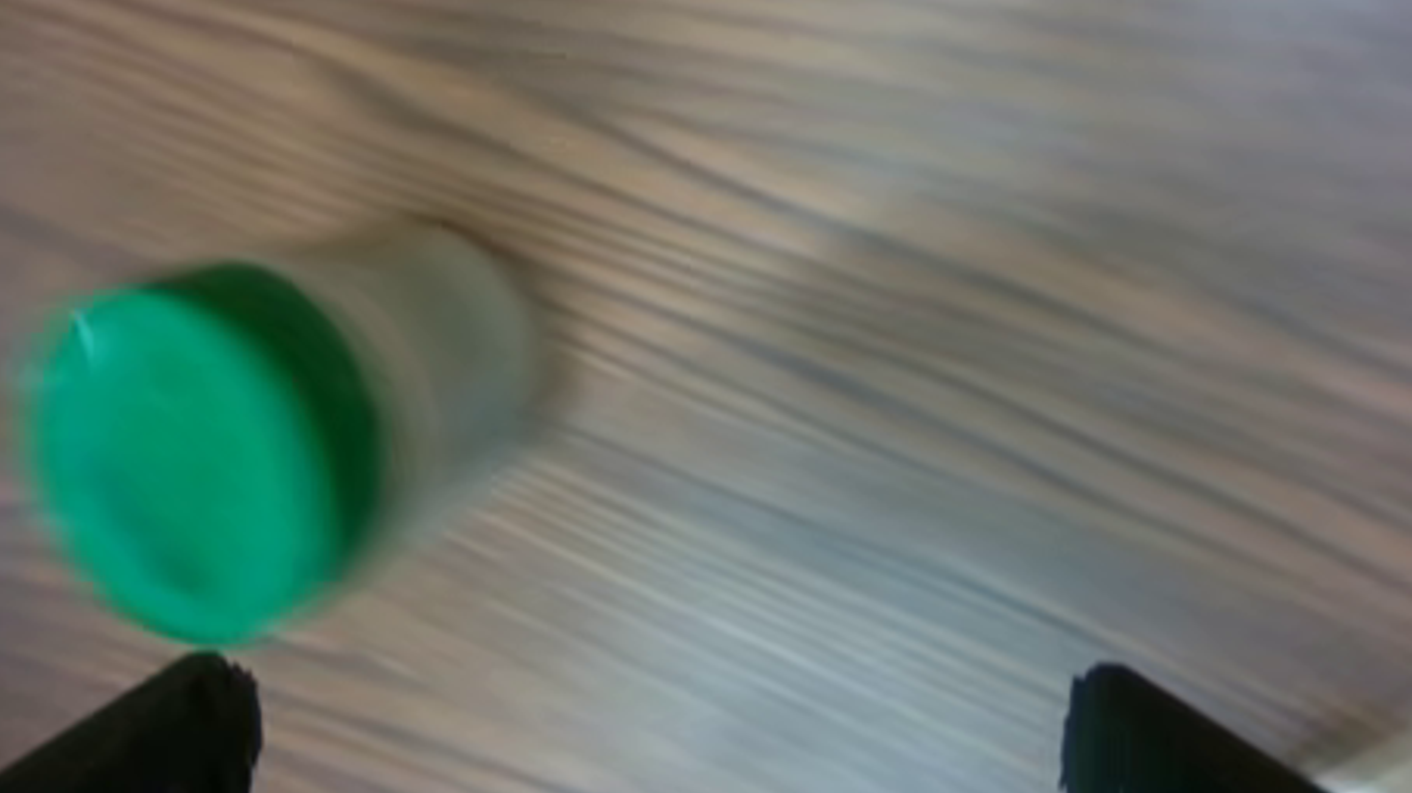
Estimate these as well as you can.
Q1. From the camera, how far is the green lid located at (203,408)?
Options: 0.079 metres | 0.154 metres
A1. 0.154 metres

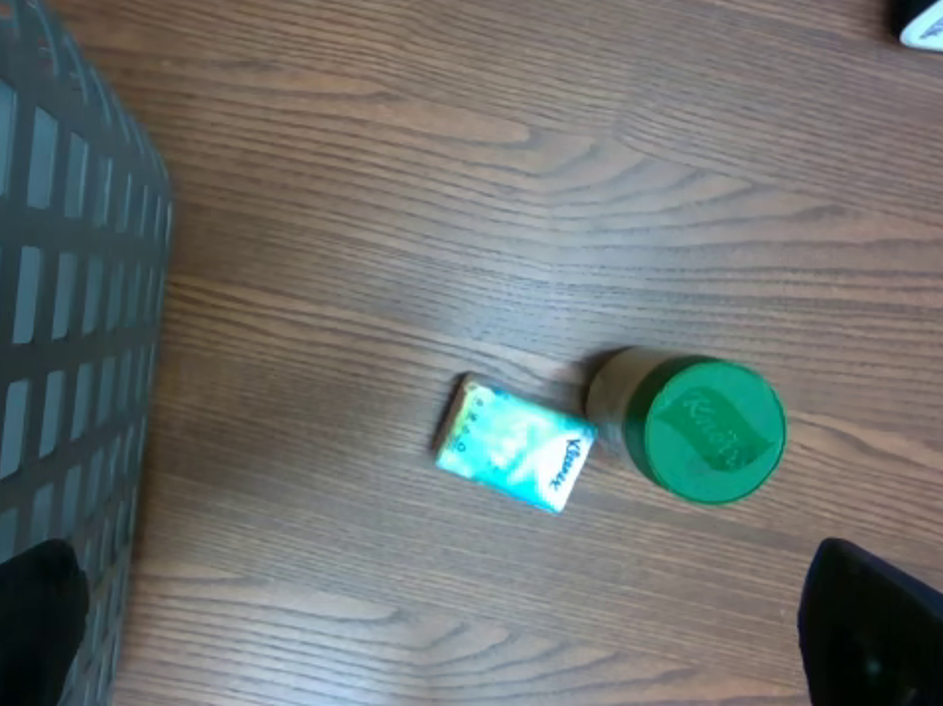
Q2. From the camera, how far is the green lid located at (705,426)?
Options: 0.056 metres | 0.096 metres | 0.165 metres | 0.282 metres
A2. 0.282 metres

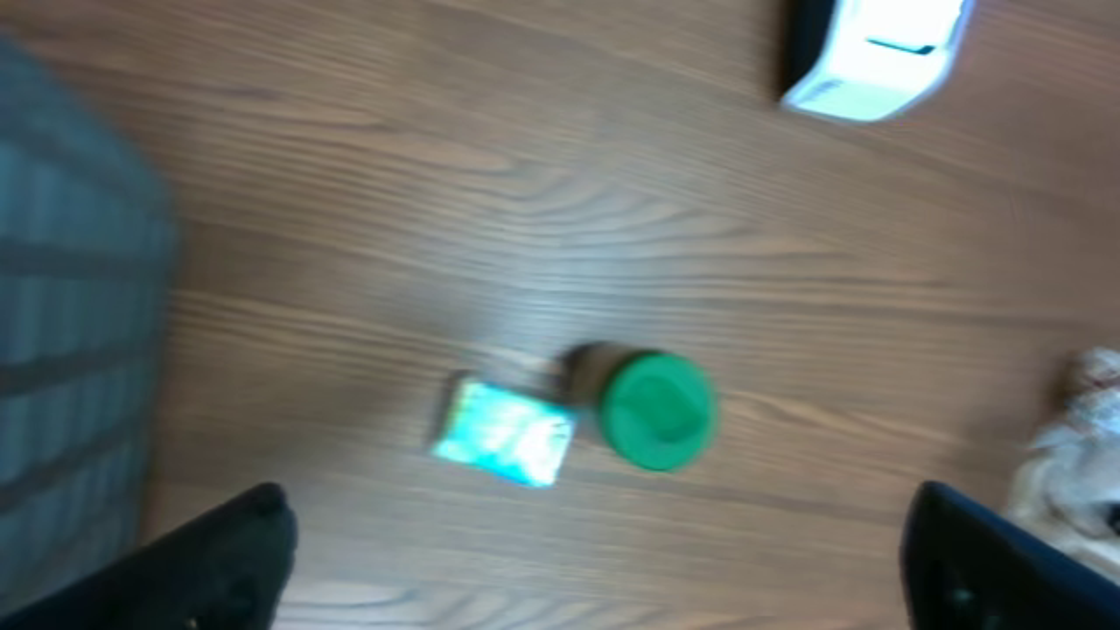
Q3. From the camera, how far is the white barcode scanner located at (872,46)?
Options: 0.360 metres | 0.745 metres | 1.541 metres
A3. 0.360 metres

